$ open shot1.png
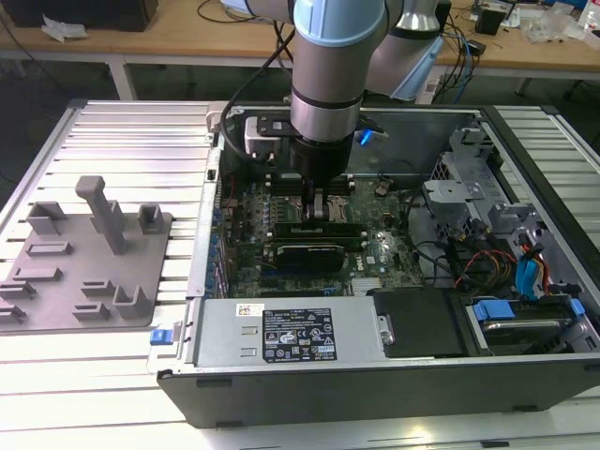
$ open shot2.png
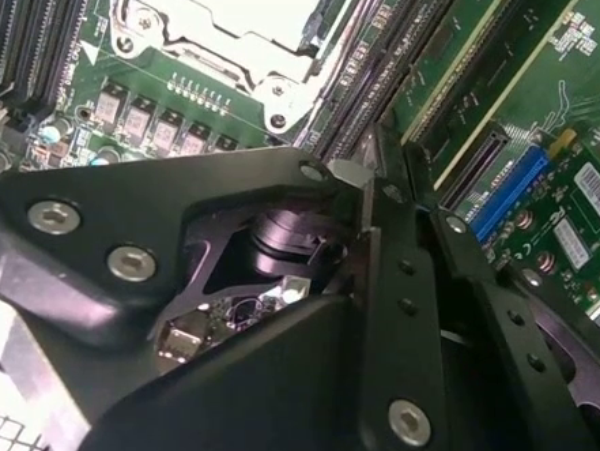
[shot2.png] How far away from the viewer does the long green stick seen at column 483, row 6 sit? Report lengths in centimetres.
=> ~14.3 centimeters
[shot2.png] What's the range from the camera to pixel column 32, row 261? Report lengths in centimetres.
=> ~6.9 centimeters
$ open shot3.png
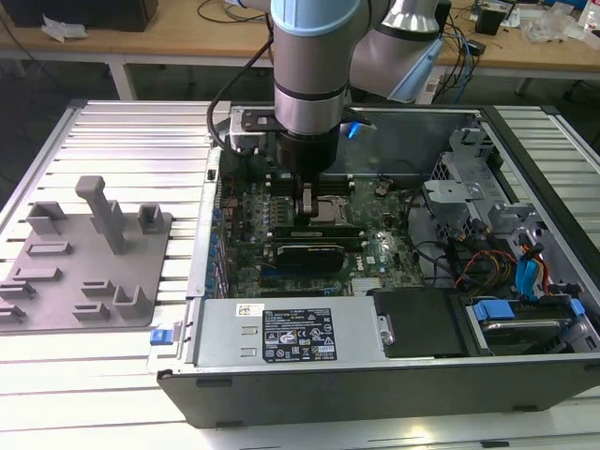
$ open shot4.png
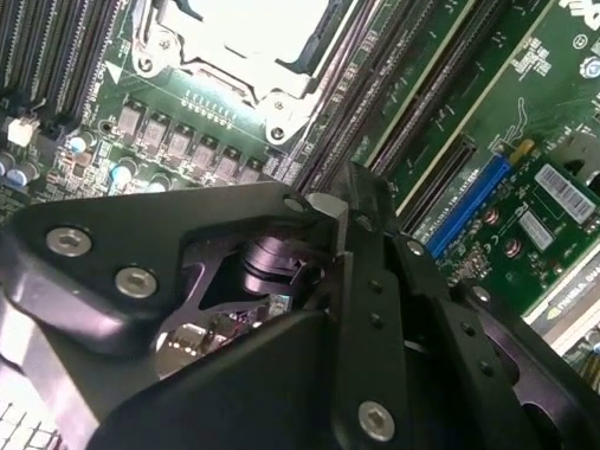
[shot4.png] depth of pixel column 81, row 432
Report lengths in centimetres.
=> ~6.6 centimeters
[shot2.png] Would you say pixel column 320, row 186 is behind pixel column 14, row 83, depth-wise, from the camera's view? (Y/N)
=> N
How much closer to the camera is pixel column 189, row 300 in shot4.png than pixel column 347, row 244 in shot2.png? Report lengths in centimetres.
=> 2.1 centimeters
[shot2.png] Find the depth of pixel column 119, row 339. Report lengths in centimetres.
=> ~7.2 centimeters
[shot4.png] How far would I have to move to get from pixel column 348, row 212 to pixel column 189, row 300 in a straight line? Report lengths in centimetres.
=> ~5.1 centimeters
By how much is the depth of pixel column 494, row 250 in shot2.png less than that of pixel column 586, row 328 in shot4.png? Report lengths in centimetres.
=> 3.0 centimeters
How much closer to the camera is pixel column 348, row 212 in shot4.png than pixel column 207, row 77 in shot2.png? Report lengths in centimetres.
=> 5.5 centimeters
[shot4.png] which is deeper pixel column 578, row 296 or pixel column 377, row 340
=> pixel column 578, row 296
